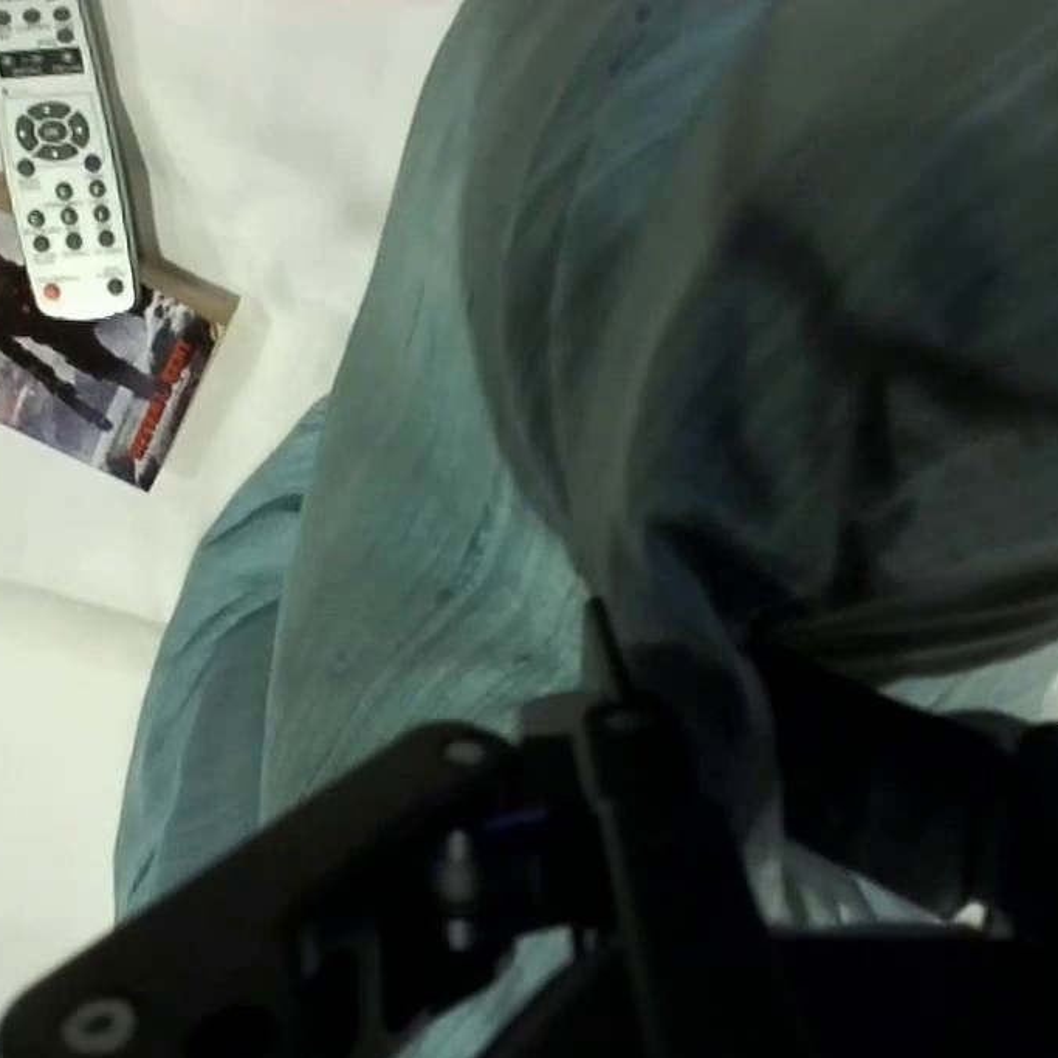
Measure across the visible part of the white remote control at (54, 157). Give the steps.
Physical span ≈ 4.8 cm
Opposite edges: (5, 165), (119, 148)
Span in pixels = √((119 − 5)² + (165 − 148)²) = 115 px
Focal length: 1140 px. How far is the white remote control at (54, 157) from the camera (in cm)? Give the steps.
Depth = focal length × physical span ÷ span in pixels = 1140 × 4.8 ÷ 115 = 47.6 cm
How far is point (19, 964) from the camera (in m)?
0.856
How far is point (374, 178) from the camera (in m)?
0.506
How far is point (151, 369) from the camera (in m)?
0.539
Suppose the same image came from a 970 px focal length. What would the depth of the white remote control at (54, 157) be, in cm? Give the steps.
Depth = focal length × physical span ÷ span in pixels = 970 × 4.8 ÷ 115 = 40.5 cm
